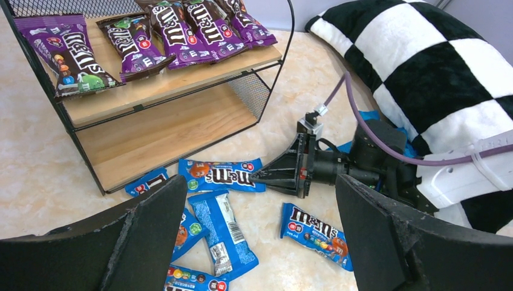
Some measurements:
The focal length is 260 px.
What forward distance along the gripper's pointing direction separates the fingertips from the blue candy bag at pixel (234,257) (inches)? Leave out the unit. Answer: 1.3
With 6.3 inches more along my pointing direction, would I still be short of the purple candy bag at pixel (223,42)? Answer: Yes
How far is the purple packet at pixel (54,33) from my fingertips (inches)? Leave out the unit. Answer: 11.4
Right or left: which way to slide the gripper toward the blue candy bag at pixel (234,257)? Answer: left
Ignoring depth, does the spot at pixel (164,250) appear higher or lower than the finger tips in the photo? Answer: Lower
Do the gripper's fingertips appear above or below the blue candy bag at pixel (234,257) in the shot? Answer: Above
